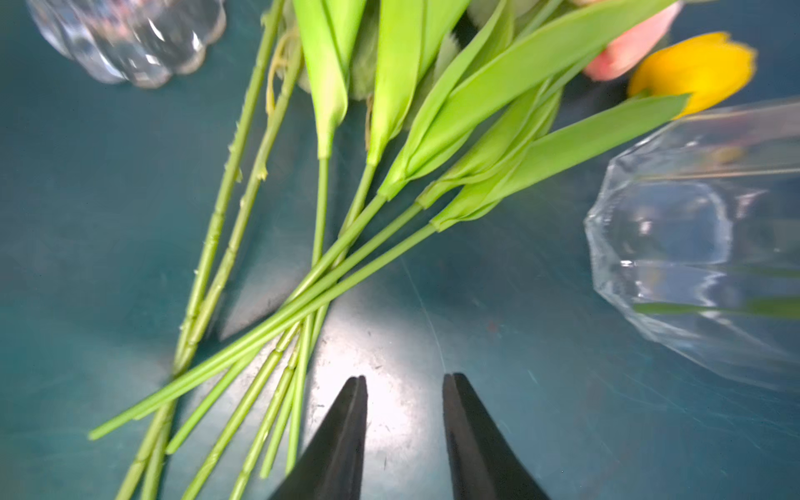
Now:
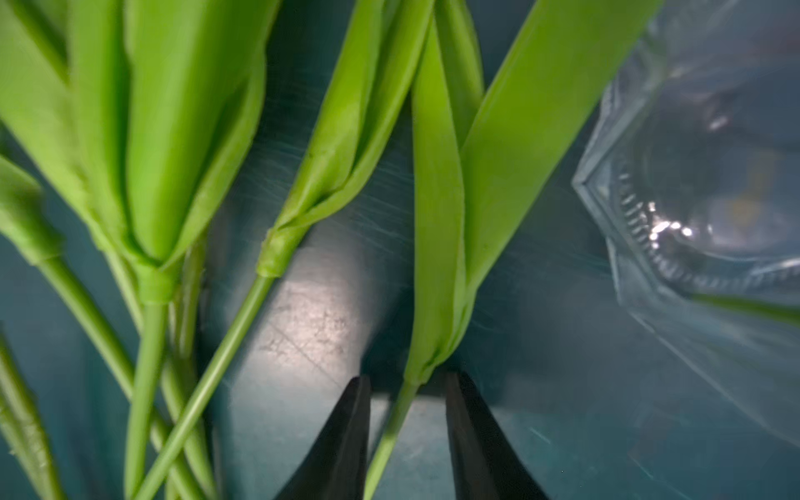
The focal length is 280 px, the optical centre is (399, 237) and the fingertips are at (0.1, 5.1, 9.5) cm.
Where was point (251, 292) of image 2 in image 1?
[405, 211]
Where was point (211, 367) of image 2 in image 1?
[357, 257]
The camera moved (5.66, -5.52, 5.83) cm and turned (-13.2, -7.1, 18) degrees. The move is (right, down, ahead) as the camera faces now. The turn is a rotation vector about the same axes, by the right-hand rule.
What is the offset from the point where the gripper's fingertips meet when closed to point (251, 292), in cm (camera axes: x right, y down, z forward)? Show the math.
Match in image 1: (405, 211)
Lens distortion: small
Corrected for the turn = (405, 211) rotated by (13.2, 7.1, -18) degrees = (421, 138)
Parallax in x = 421 - 251 = 170 px
Pixels from centre = 421 - 399 = 22 px
Depth = (focal length · move right - pixels from centre · move ahead) / parallax = (280 · 5.66 - 22 · 5.83) / 170 = (1584.8 - 128.26) / 170 = 1456.54 / 170 = 8.6 cm
Right of the camera = (x - centre x) · depth / focal length = (251 - 399) · 8.6 / 280 = -4.5 cm
Down from the camera = (y - centre y) · depth / focal length = (292 - 237) · 8.6 / 280 = 1.7 cm
From the fingertips = (right, down, depth) - fingertips = (-4.5, 1.7, 8.6) - (0.1, 5.1, 9.5) = (-4.6, -3.4, -0.9) cm
Between the fingers? no
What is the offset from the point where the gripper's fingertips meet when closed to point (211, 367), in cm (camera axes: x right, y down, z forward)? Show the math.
Match in image 1: (357, 257)
Lens distortion: small
Corrected for the turn = (357, 257) rotated by (13.2, 7.1, -18) degrees = (390, 200)
Parallax in x = 390 - 211 = 179 px
Pixels from centre = 390 - 399 = -9 px
Depth = (focal length · move right - pixels from centre · move ahead) / parallax = (280 · 5.66 - (-9) · 5.83) / 179 = (1584.8 - (-52.47)) / 179 = 1637.27 / 179 = 9.1 cm
Right of the camera ≈ -6.1 cm
Down from the camera ≈ 4.0 cm
From the fingertips = (right, down, depth) - fingertips = (-6.1, 4.0, 9.1) - (0.1, 5.1, 9.5) = (-6.2, -1.1, -0.4) cm
Between the fingers? no
